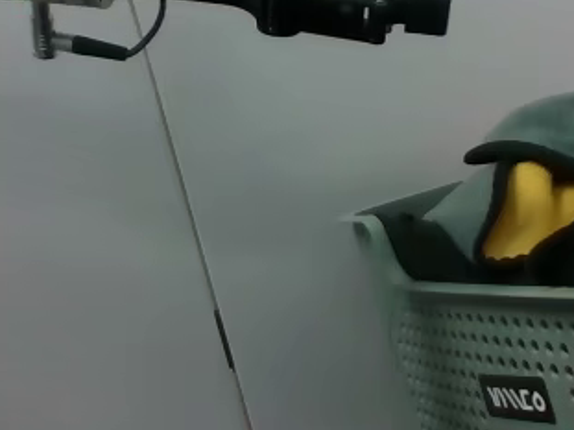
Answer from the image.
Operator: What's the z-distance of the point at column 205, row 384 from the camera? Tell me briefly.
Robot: Close to 0.749 m.
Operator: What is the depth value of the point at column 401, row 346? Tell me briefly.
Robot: Its depth is about 0.630 m.
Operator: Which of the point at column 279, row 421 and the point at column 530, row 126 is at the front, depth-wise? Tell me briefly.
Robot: It's the point at column 530, row 126.
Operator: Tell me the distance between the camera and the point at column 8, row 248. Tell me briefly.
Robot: Roughly 0.721 m.
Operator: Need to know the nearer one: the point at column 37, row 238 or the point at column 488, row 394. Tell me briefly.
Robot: The point at column 488, row 394 is the nearer one.
